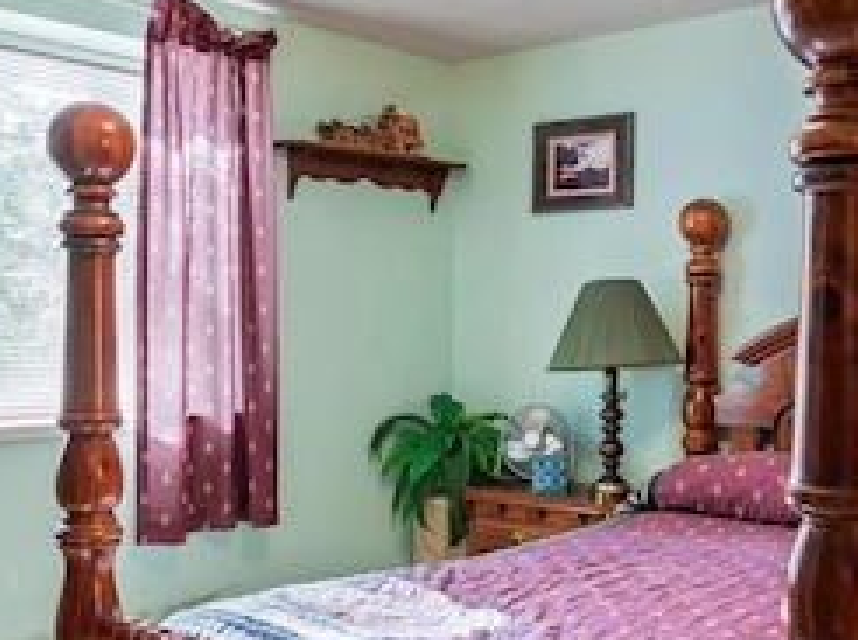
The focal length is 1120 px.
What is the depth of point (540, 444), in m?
4.031
